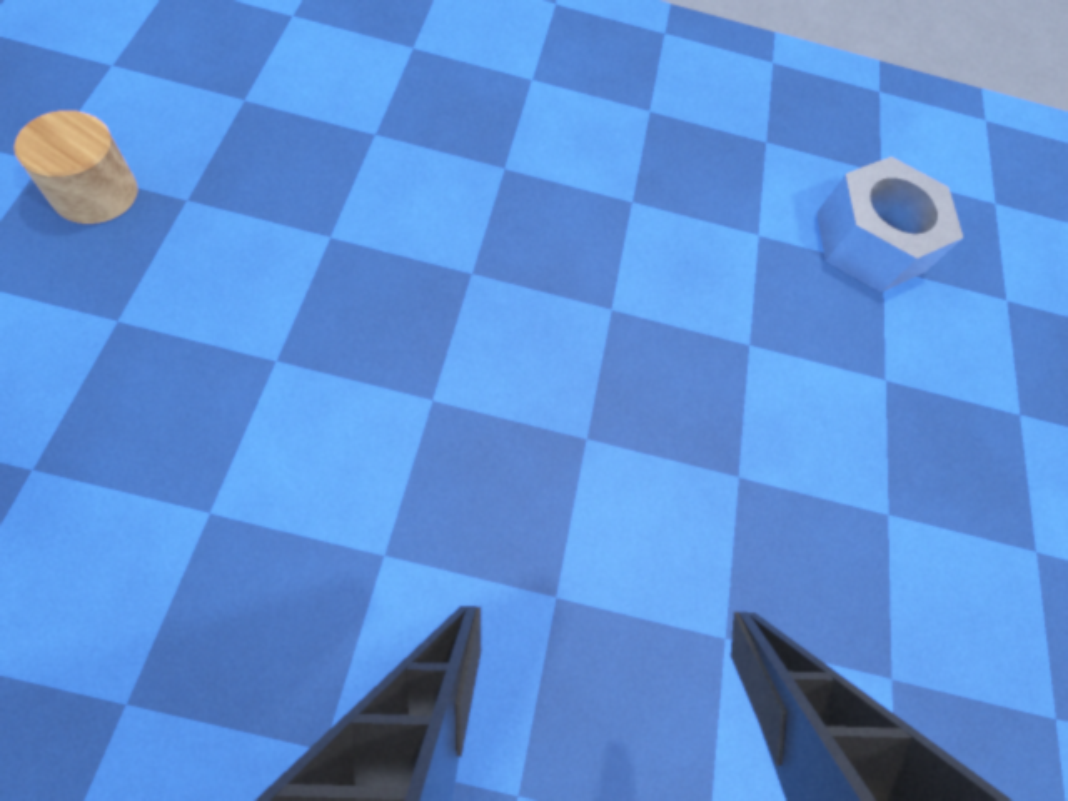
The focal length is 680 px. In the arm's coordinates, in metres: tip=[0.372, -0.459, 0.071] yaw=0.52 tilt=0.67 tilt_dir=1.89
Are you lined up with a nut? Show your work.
Nut: pixel (898, 206)
Where the gripper would land if lowered vertically: (558, 654)
Error right in the picture ≈ 0.121 m
Error up in the picture ≈ 0.158 m
Picture right, in the arm's axes = (cos(yaw), sin(yaw)) = (cos(0.52), sin(0.52)) = (0.868, 0.497)
Picture up, in the arm's axes = (-sin(yaw), cos(yaw)) = (-0.497, 0.868)
Move = error right * picture right + error up * picture up = 0.121 * (0.868, 0.497) + 0.158 * (-0.497, 0.868) = (0.027, 0.197) m
Target = tip + move = (0.372, -0.459) + (0.027, 0.197) = (0.399, -0.262) m
Length of the move = sqrt(0.027^2 + 0.197^2) = 0.199 m
Lined up (within 0.02 m)? 0.199 >= 0.02, so no
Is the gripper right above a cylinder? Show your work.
Cylinder: pixel (77, 166)
Where the gripper would land if lowered vertically: (558, 654)
Error right in the picture ≈ -0.144 m
Error up in the picture ≈ 0.124 m
Picture right, in the arm's axes = (cos(yaw), sin(yaw)) = (cos(0.52), sin(0.52)) = (0.868, 0.497)
Picture up, in the arm's axes = (-sin(yaw), cos(yaw)) = (-0.497, 0.868)
Move = error right * picture right + error up * picture up = -0.144 * (0.868, 0.497) + 0.124 * (-0.497, 0.868) = (-0.187, 0.036) m
Target = tip + move = (0.372, -0.459) + (-0.187, 0.036) = (0.185, -0.423) m
Length of the move = sqrt((-0.187)^2 + 0.036^2) = 0.190 m
Lined up (within 0.02 m)? 0.190 >= 0.02, so no
